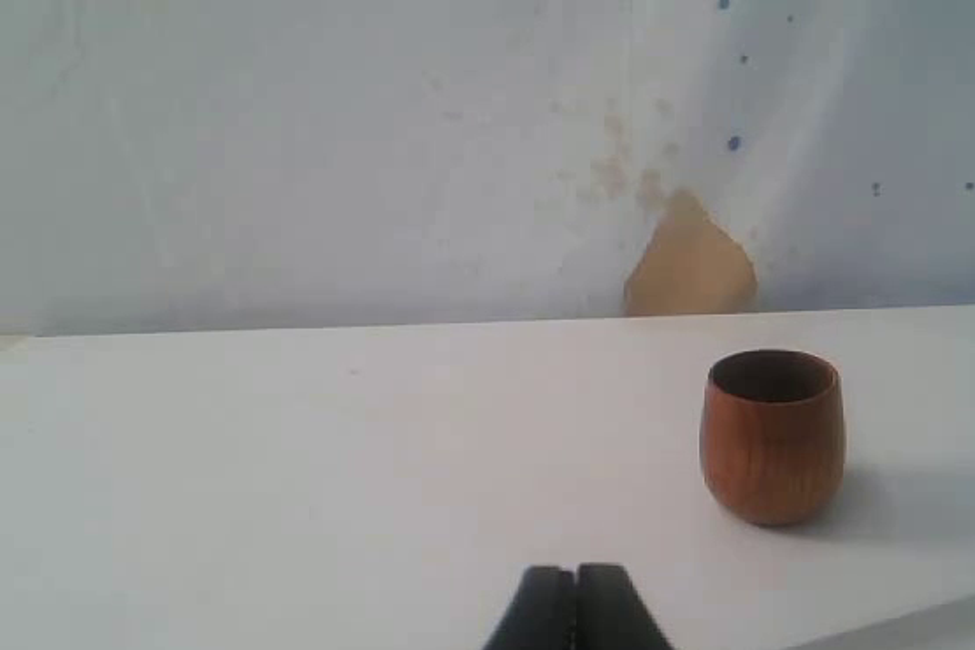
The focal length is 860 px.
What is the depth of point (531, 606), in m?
0.100
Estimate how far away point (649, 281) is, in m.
0.708
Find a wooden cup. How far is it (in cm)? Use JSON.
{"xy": [770, 434], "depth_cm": 41.3}
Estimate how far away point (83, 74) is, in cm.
63.6
